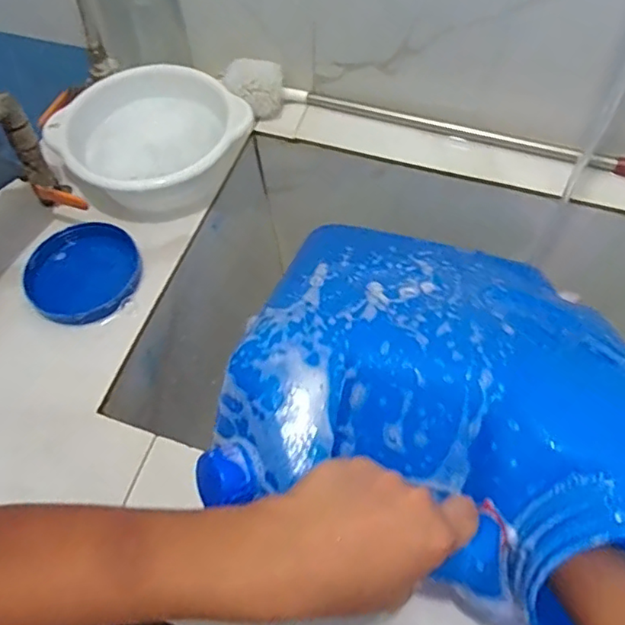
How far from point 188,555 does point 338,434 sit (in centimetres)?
12.8

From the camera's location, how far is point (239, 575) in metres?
0.296

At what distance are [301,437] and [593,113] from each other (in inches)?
21.60

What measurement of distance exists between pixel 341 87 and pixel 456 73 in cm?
15.2

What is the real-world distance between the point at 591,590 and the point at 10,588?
0.302m

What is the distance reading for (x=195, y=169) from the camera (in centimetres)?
60.0

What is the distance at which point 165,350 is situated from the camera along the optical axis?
0.651m

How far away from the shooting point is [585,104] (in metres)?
0.651

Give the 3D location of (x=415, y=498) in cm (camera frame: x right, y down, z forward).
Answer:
(5.5, 10.0, 32.7)

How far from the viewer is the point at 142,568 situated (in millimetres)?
301

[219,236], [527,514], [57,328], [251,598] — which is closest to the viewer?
[251,598]

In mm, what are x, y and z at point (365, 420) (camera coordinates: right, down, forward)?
(34, 70, 394)

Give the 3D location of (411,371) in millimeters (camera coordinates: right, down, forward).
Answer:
(65, 37, 385)

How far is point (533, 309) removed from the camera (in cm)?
50.0

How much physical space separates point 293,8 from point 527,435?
0.551 metres

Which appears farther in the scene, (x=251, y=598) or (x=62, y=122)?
(x=62, y=122)

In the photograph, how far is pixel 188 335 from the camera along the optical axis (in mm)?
682

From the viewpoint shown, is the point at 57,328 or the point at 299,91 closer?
the point at 57,328

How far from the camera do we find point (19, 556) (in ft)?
0.994

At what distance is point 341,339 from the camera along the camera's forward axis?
38.9 cm

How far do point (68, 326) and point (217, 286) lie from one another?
0.615 feet

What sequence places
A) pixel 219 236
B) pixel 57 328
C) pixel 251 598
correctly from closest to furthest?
1. pixel 251 598
2. pixel 57 328
3. pixel 219 236

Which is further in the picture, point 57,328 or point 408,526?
point 57,328
